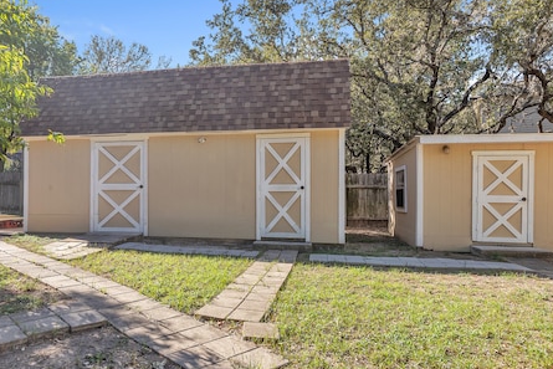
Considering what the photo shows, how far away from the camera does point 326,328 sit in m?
3.15

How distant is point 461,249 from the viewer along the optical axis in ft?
24.5

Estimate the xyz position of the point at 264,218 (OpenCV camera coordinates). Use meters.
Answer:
(-0.29, 0.73, 7.56)

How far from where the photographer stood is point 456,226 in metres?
7.52

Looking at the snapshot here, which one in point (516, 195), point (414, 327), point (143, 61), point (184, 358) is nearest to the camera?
point (184, 358)

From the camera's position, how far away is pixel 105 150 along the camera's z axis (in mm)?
7892

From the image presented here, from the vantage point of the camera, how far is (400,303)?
12.7ft

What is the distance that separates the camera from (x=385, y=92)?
1198cm

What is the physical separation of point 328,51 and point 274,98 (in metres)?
6.30

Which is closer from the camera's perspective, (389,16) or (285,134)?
(285,134)

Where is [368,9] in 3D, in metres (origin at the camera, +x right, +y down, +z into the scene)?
(2.85, -5.53, 11.42)

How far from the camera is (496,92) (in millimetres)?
11837

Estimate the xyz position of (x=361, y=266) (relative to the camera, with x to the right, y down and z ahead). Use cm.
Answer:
(133, 131, 569)

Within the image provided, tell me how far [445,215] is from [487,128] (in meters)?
7.06

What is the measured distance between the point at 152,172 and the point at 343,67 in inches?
191

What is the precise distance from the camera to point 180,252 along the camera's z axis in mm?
6217

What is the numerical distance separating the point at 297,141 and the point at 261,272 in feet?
11.0

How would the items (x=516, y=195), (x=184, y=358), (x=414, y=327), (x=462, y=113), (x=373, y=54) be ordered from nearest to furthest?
1. (x=184, y=358)
2. (x=414, y=327)
3. (x=516, y=195)
4. (x=373, y=54)
5. (x=462, y=113)

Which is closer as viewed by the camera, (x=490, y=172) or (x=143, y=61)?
(x=490, y=172)

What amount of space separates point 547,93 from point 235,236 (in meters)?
9.77

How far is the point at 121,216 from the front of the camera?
7.88 m

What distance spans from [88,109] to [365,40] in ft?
29.6

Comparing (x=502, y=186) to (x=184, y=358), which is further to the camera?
(x=502, y=186)
